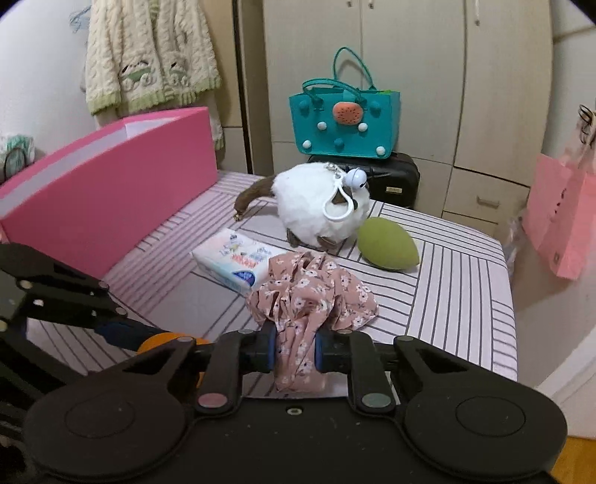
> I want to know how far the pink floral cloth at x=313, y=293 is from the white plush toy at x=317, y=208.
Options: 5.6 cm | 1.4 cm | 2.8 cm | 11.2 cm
11.2 cm
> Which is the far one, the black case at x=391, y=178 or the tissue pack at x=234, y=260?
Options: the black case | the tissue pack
the black case
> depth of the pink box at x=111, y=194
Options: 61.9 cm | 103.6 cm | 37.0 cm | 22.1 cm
22.1 cm
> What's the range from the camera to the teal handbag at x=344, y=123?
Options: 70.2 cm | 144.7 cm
70.2 cm
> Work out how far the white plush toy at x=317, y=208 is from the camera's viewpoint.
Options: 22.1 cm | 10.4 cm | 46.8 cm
22.1 cm
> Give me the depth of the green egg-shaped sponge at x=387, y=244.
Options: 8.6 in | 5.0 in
8.6 in
